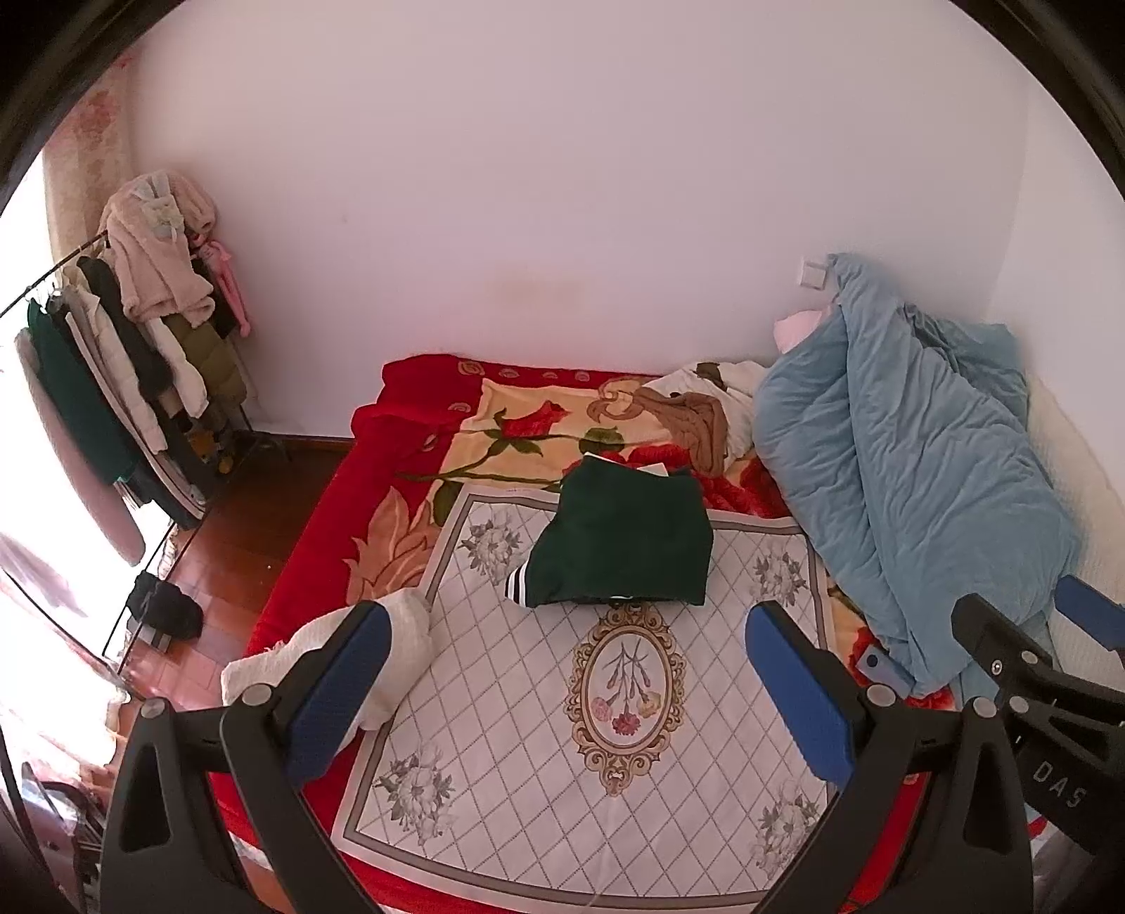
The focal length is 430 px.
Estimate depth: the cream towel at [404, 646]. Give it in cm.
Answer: 57.7 centimeters
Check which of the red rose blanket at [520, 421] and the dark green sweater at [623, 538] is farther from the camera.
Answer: The red rose blanket
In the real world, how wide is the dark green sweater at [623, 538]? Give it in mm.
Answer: 289 millimeters
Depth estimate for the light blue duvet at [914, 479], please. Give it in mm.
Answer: 627 millimeters
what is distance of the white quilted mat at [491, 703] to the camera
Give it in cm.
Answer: 60.9 centimeters
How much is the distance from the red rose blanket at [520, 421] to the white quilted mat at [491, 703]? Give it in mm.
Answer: 650 millimeters
